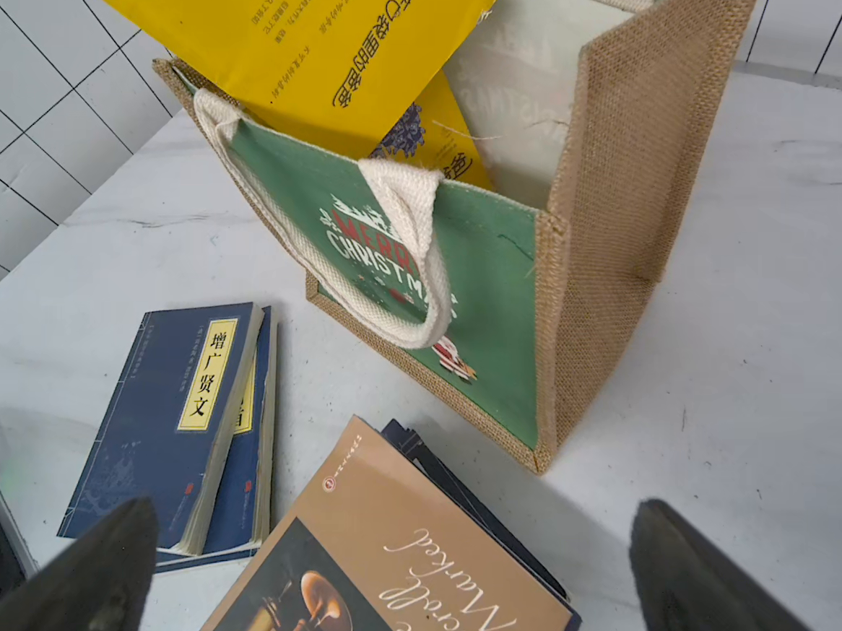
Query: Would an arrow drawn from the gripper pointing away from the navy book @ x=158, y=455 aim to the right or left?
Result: right
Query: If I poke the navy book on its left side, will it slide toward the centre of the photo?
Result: yes
